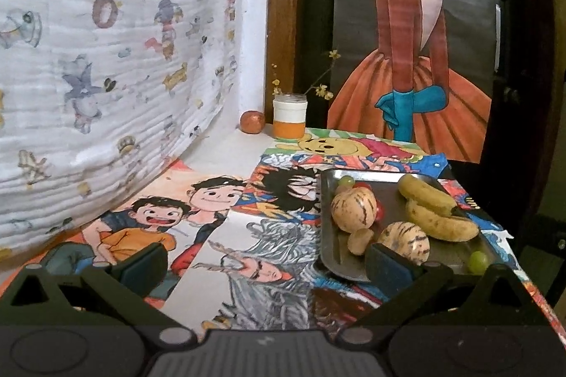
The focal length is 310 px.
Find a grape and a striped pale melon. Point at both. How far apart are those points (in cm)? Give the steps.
Grape: at (478, 264), depth ≈ 25.2 cm
Striped pale melon: at (352, 208), depth ≈ 32.8 cm
Gap in the image plane ≈ 13.5 cm
Depth gap = 32.8 − 25.2 = 7.6 cm
Distance = √(gap in the image plane² + depth gap²) = √(13.5² + 7.6²) = 15.5 cm
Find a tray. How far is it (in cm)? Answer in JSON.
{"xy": [348, 266], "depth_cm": 27.8}
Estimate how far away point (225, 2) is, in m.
0.571
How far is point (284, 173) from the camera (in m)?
0.540
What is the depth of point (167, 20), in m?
0.368
